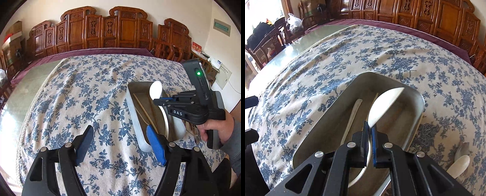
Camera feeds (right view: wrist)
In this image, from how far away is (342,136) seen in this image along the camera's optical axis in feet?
0.570

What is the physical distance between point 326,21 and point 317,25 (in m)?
0.193

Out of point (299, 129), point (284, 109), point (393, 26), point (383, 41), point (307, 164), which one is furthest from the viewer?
point (393, 26)

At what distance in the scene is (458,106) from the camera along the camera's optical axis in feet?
0.596

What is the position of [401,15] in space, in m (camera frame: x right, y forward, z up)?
(0.382, 0.825, 0.907)

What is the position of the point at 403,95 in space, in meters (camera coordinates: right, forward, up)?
(0.068, 0.177, 0.004)

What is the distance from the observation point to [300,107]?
21.5 centimetres

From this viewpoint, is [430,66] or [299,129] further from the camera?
[430,66]

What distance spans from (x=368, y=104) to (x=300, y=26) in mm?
1858

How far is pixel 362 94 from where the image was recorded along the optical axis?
208mm

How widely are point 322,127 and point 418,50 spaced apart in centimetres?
39.0

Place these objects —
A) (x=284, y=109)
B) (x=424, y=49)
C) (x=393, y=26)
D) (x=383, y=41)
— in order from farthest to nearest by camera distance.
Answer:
(x=393, y=26)
(x=383, y=41)
(x=424, y=49)
(x=284, y=109)

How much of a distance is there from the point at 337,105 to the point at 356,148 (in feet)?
0.322

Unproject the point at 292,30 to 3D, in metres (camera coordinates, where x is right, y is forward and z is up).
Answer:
(-1.200, 1.103, 1.095)

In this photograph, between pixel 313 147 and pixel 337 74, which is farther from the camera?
pixel 337 74

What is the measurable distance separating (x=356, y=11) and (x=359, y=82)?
149.3 centimetres

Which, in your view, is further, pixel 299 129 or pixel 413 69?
pixel 413 69

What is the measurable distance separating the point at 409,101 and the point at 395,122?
4.6cm

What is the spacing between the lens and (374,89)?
0.208 meters

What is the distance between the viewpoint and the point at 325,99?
0.709 feet

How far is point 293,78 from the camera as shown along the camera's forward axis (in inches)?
11.31

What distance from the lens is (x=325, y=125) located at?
15.0 cm

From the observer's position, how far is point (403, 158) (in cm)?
6.0
